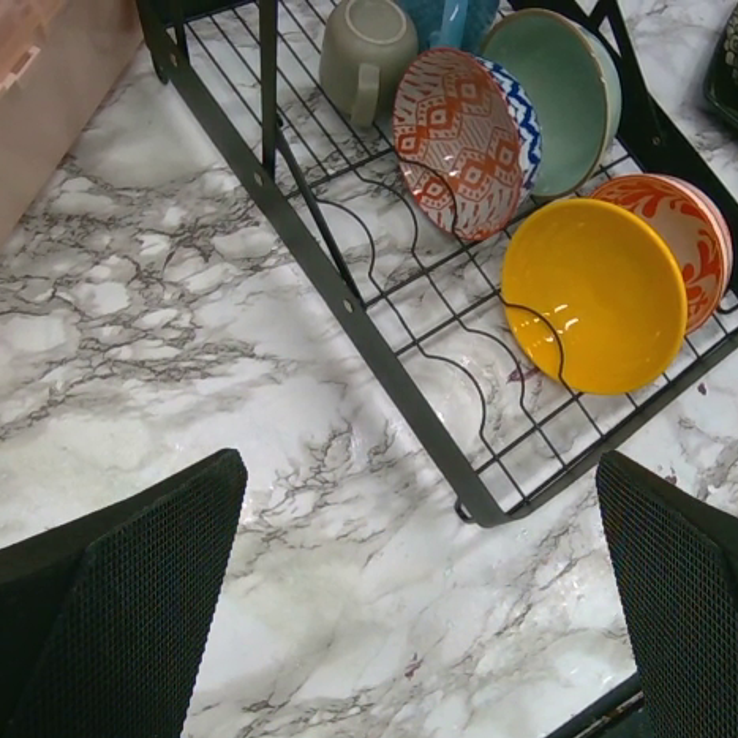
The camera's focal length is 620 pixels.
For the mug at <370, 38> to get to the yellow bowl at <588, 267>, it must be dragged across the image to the right.
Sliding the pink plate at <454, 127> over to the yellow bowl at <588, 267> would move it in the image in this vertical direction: down.
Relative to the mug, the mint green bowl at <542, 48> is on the right in the image.
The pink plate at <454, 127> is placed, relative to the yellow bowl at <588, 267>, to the left in this shot.
